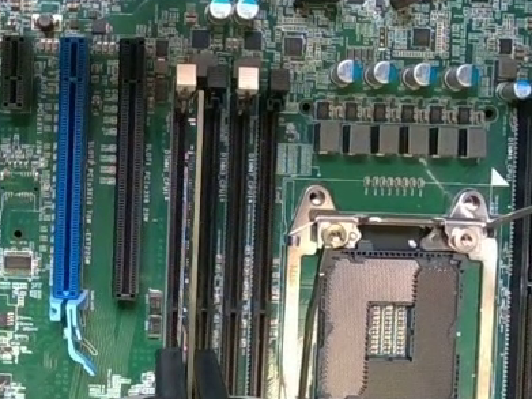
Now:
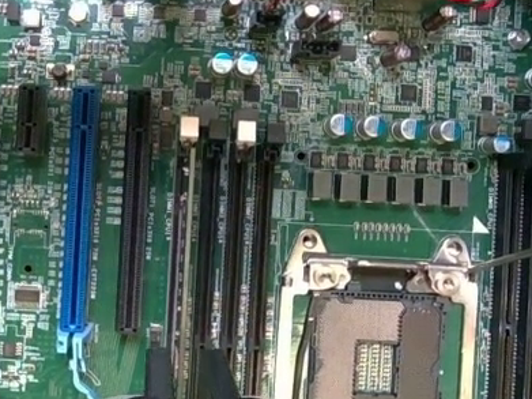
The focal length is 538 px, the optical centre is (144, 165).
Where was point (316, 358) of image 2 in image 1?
[326, 322]
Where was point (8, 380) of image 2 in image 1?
[0, 352]
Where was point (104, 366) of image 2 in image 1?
[101, 335]
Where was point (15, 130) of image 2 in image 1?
[0, 85]
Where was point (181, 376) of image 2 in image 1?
[183, 344]
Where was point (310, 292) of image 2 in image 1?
[319, 251]
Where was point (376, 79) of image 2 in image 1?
[386, 23]
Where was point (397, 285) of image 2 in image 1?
[412, 242]
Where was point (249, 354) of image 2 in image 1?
[255, 319]
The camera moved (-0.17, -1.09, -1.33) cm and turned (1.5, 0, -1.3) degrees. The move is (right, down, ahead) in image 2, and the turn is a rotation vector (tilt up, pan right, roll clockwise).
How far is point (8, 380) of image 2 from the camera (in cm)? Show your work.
In image 1: (0, 352)
Lens distortion: small
Corrected for the turn = (0, 352) rotated by (-1.5, 0, 1.3) degrees = (-6, 365)
Parallax in y = 365 - 380 = -15 px
Pixels from centre = 365 - 165 = 200 px
Depth = (focal length * move down - pixels from centre * move ahead) / parallax = (538 * (-1.09) - 200 * (-1.33)) / (-15) = (-586.42 - (-266)) / (-15) = -320.42 / (-15) = 21.4 cm
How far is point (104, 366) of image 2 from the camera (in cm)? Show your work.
In image 1: (101, 335)
Lens distortion: small
Corrected for the turn = (101, 335) rotated by (-1.5, 0, 1.3) degrees = (97, 350)
Parallax in y = 350 - 366 = -16 px
Pixels from centre = 350 - 165 = 185 px
Depth = (focal length * move down - pixels from centre * move ahead) / parallax = (538 * (-1.09) - 185 * (-1.33)) / (-16) = (-586.42 - (-246.05)) / (-16) = -340.37 / (-16) = 21.3 cm
